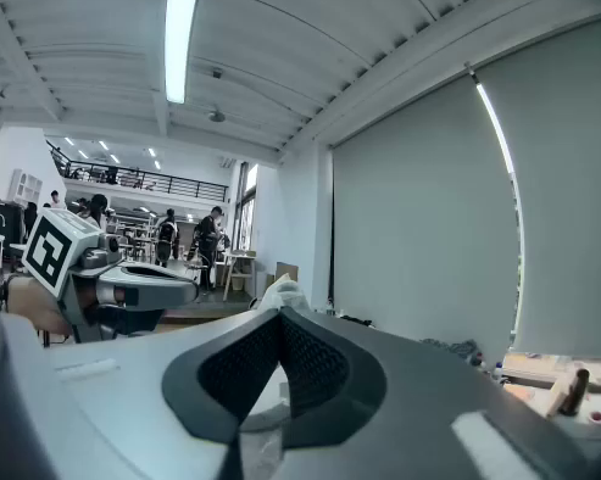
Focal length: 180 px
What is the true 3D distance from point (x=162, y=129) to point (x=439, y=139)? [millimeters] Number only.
3179
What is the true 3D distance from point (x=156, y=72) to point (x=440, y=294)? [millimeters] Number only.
3111
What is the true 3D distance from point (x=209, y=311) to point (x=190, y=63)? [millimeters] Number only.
3054
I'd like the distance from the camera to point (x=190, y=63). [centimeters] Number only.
112.9
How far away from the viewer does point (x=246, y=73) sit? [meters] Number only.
1.371
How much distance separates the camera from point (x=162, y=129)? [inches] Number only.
73.9
